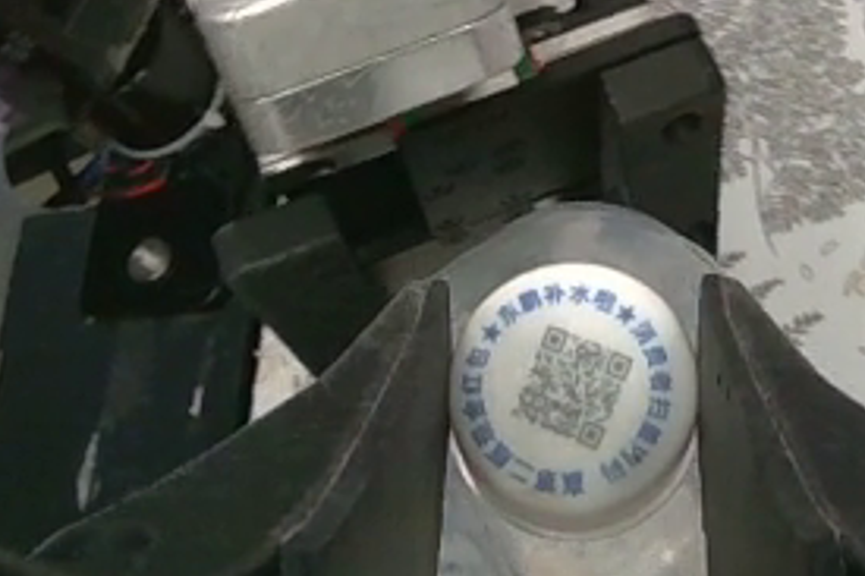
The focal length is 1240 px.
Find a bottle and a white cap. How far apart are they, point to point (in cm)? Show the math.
Bottle: pixel (570, 520), depth ≈ 13.4 cm
White cap: pixel (577, 379), depth ≈ 13.8 cm
Difference across the image ≈ 1.5 cm
Depth difference = 13.8 - 13.4 = 0.4 cm
Total distance = √(difference across the image² + depth difference²) = √(1.5² + 0.4²) = 1.6 cm
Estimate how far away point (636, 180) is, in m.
0.23
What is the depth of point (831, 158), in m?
0.47
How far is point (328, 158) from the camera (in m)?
0.23
